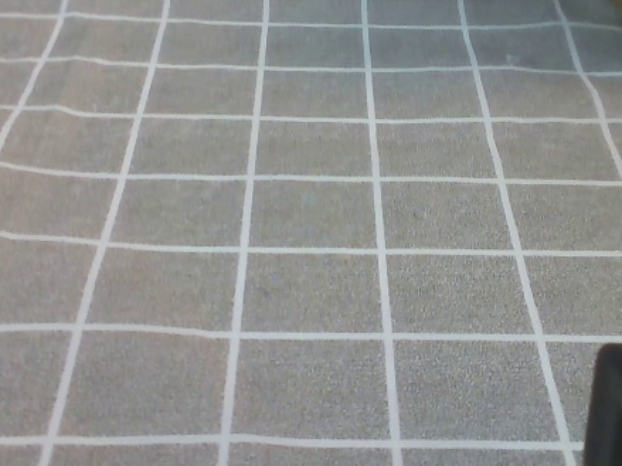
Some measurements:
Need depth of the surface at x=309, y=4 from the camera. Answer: 43.0 cm
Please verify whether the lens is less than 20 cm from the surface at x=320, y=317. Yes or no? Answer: no
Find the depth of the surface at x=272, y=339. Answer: 27.3 cm
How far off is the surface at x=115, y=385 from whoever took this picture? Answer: 25.9 cm
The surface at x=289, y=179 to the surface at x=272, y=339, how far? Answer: 8.0 cm
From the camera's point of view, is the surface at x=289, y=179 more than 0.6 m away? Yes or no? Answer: no
